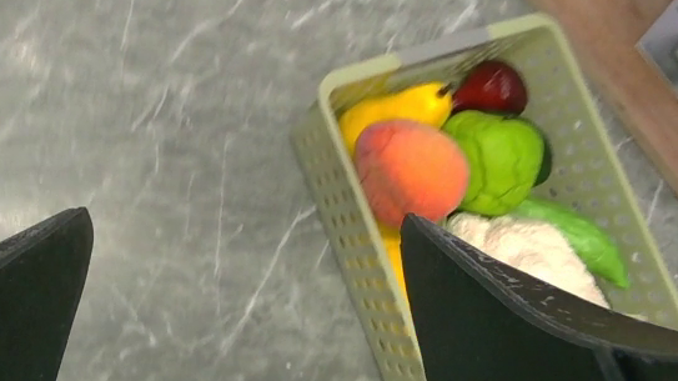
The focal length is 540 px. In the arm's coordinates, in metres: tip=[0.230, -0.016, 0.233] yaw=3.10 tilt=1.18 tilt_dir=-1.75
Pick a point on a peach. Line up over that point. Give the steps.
Peach: at (413, 171)
Where the gripper would land: (149, 269)
Error right in the picture: about 0.123 m
Error up in the picture: about 0.049 m
Picture right, in the arm's axes = (cos(yaw), sin(yaw)) = (cos(3.10), sin(3.10)) = (-0.999, 0.042)
Picture up, in the arm's axes = (-sin(yaw), cos(yaw)) = (-0.042, -0.999)
Move = error right * picture right + error up * picture up = 0.123 * (-0.999, 0.042) + 0.049 * (-0.042, -0.999) = (-0.125, -0.044) m
New position = tip + move = (0.230, -0.016) + (-0.125, -0.044) = (0.105, -0.060) m
Length of the move = sqrt((-0.125)^2 + (-0.044)^2) = 0.133 m
Lined up to begin with (within 0.02 m)? 0.133 >= 0.02, so no
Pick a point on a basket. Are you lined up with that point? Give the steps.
Basket: at (523, 40)
Where the gripper would land: (149, 269)
Error right in the picture: about 0.257 m
Error up in the picture: about 0.175 m
Picture right, in the arm's axes = (cos(yaw), sin(yaw)) = (cos(3.10), sin(3.10)) = (-0.999, 0.042)
Picture up, in the arm's axes = (-sin(yaw), cos(yaw)) = (-0.042, -0.999)
Move = error right * picture right + error up * picture up = 0.257 * (-0.999, 0.042) + 0.175 * (-0.042, -0.999) = (-0.264, -0.164) m
New position = tip + move = (0.230, -0.016) + (-0.264, -0.164) = (-0.034, -0.180) m
Length of the move = sqrt((-0.264)^2 + (-0.164)^2) = 0.311 m
Lined up (within 0.02 m)? 0.311 >= 0.02, so no
